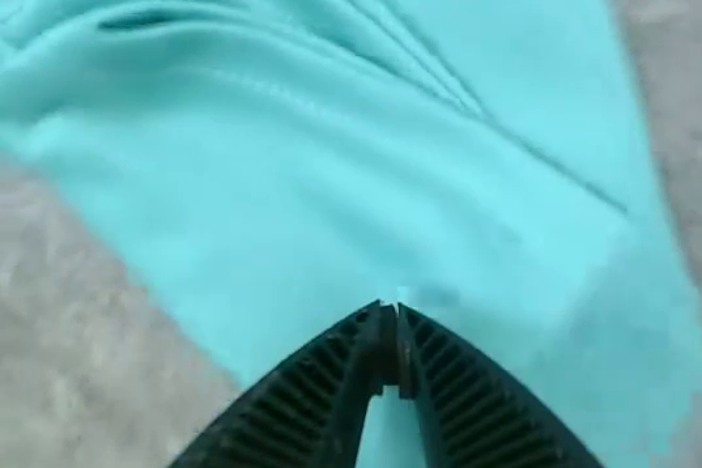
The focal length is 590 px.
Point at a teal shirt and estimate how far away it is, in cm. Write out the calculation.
Pixel: (327, 149)
Edge pixels: (92, 226), (671, 226)
Size in the image = 671 - 92 = 579 px
Physical size ≈ 14.5 cm
Depth = focal length × physical size / size in the image = 590 × 14.5 / 579 = 14.8 cm
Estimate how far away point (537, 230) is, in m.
0.152
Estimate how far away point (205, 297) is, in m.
0.153
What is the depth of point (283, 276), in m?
0.152
